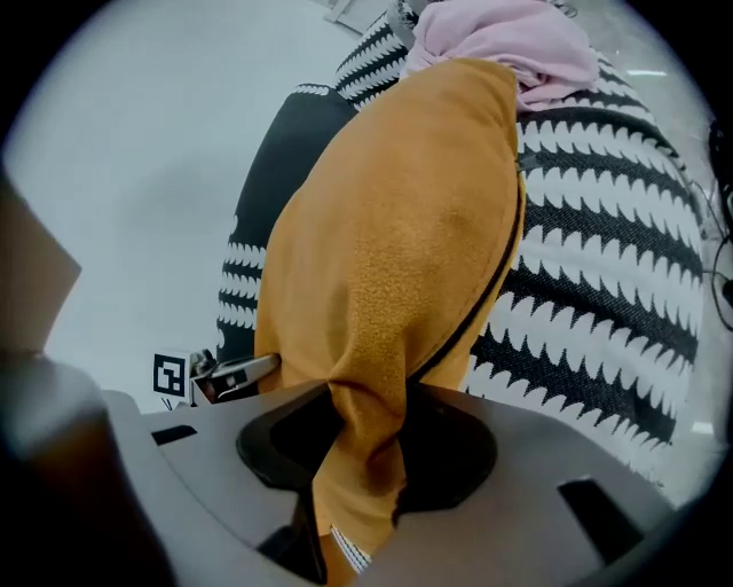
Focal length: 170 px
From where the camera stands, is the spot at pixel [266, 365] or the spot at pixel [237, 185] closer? spot at pixel [266, 365]
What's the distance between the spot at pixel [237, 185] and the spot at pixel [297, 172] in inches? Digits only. 5.7
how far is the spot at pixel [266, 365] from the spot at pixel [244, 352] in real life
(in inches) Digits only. 6.7
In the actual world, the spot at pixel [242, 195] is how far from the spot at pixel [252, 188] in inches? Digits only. 1.0
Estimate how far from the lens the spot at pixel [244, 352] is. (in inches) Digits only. 12.5
